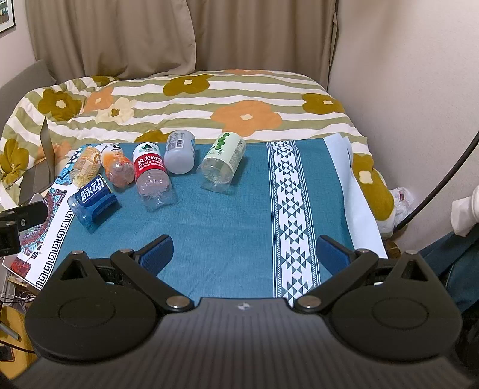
I'm curious how long the green cup located at (221, 162) is. Answer in a sentence.
The real-world length of the green cup located at (221, 162) comes to approximately 0.118 m.
Could you tell me the width of the green cup located at (221, 162)? Answer in a sentence.
The real width of the green cup located at (221, 162) is roughly 0.060 m.
Width across the grey cup located at (179, 152), please. Answer in a sentence.
Edge to edge, the grey cup located at (179, 152) spans 0.057 m.
Please tell me the depth of the plastic bottle as seen from the camera. Answer in a sentence.
The plastic bottle lies at roughly 0.355 m from the camera.
Please identify which of the blue cup located at (92, 201) and the grey cup located at (179, 152) is nearest the camera. Answer in a sentence.
Comparing the blue cup located at (92, 201) and the grey cup located at (179, 152), the smaller distance from the camera belongs to the blue cup.
